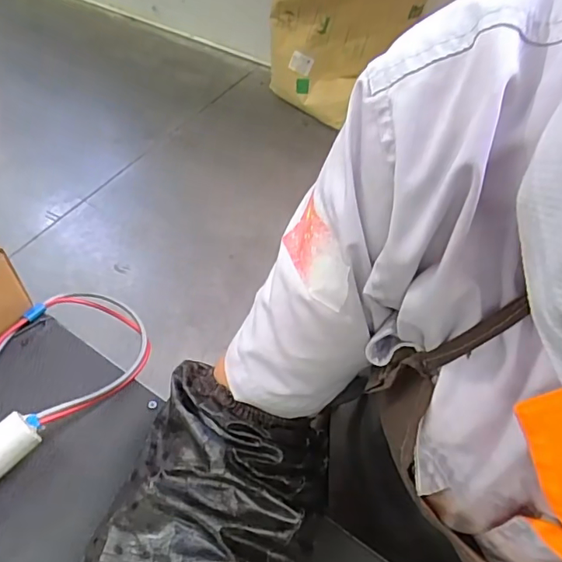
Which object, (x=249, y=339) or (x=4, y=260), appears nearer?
(x=249, y=339)

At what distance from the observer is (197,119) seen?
5.935 feet

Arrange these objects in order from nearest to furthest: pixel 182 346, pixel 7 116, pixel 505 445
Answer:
pixel 505 445 < pixel 182 346 < pixel 7 116

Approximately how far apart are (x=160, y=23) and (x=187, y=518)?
8.096 feet

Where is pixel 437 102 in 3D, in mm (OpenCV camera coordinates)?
(58, -67, 194)

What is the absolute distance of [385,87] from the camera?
20.7cm

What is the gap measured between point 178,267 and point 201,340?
26.3 centimetres

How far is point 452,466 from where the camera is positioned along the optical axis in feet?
0.83

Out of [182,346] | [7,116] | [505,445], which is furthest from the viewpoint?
[7,116]

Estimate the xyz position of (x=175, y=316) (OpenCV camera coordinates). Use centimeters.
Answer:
(-27.9, 9.3, 132.2)

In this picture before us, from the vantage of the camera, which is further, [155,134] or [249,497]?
[155,134]

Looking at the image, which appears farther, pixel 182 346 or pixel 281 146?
pixel 281 146

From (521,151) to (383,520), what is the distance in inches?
12.85

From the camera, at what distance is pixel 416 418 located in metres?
0.24

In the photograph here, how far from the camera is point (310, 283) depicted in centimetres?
26.9

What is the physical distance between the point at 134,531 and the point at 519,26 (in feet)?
1.03

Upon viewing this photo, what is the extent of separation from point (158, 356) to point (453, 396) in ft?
3.53

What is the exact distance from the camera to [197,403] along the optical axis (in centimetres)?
33.0

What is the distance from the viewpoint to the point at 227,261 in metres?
1.44

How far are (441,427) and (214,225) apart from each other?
4.469ft

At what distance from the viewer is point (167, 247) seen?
149.5 cm

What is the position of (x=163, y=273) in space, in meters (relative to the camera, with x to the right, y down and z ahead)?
(-0.335, -0.023, 1.425)

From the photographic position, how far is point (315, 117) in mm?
1925
